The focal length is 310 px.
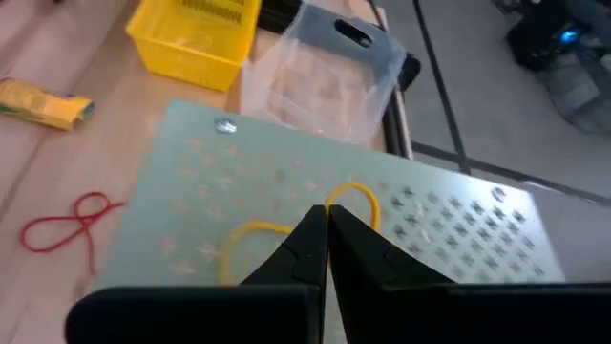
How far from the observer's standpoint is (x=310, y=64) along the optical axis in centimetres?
43.7

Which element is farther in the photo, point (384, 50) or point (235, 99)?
point (384, 50)

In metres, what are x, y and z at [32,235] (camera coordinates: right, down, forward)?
(-0.203, 0.049, 0.231)

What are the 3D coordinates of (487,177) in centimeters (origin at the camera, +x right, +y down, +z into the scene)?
(103.1, 4.2, 174.1)

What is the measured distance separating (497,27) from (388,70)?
3246mm

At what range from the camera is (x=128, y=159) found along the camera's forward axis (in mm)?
284

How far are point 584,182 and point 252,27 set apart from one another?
2607 mm

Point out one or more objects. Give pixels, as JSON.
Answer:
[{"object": "yellow rubber band", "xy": [263, 225]}]

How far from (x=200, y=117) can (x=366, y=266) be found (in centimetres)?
11.1

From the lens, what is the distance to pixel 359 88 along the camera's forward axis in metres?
0.45

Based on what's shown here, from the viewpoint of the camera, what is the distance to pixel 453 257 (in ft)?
0.52

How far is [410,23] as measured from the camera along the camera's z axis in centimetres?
236.2

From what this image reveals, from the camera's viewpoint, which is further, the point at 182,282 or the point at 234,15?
the point at 234,15

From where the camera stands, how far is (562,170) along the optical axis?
2049mm

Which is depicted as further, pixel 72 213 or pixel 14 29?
pixel 14 29

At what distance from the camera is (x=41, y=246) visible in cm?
22.9

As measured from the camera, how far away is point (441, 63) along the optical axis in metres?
2.21

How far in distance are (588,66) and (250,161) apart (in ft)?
10.89
